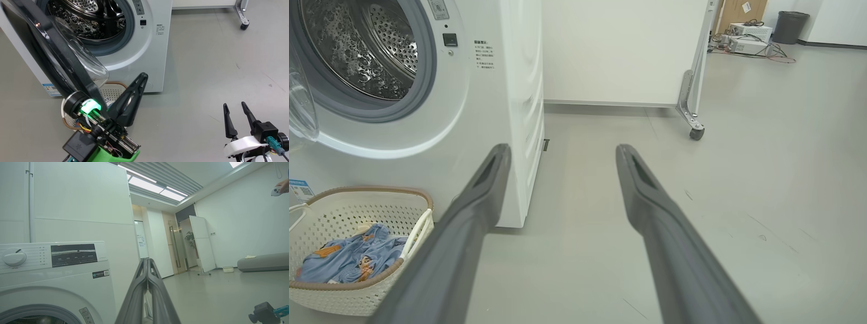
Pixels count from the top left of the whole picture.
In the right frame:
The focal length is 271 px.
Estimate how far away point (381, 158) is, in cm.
57.5
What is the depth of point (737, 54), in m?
2.221
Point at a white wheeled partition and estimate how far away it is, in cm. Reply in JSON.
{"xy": [629, 14], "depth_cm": 100.2}
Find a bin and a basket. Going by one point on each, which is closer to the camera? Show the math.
Bin: pixel (791, 25), depth ≈ 245.4 cm
Basket: pixel (329, 299), depth ≈ 45.6 cm
Compare the depths: 45.6 < 245.4
Closer: basket
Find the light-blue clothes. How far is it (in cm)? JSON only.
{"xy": [351, 259], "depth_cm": 53.9}
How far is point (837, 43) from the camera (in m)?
2.358
